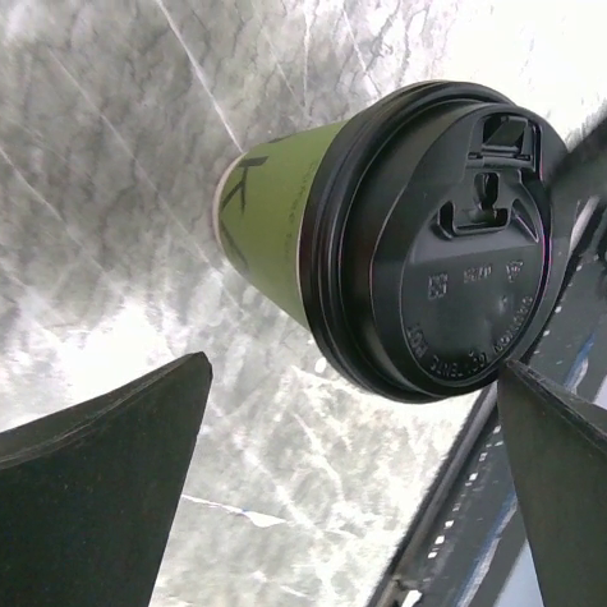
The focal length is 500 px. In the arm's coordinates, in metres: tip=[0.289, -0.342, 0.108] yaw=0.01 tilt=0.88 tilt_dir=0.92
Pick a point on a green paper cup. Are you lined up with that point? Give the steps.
Green paper cup: at (395, 224)
Where the gripper would land if it went straight down: (350, 369)
Offset right in the picture: about -0.008 m (as if seen from straight overhead; perspective puts the point's pixel right of the landing spot)
Offset up in the picture: about 0.045 m
Picture right, in the arm's axes = (cos(yaw), sin(yaw)) = (cos(0.01), sin(0.01)) = (1.000, 0.010)
Picture up, in the arm's axes = (-sin(yaw), cos(yaw)) = (-0.010, 1.000)
Move = offset right * picture right + offset up * picture up = -0.008 * (1.000, 0.010) + 0.045 * (-0.010, 1.000) = (-0.008, 0.045) m
New position = tip + move = (0.289, -0.342) + (-0.008, 0.045) = (0.281, -0.297) m
Distance to move = sqrt((-0.008)^2 + 0.045^2) = 0.046 m
Lined up (within 0.02 m)? 0.046 >= 0.02, so no
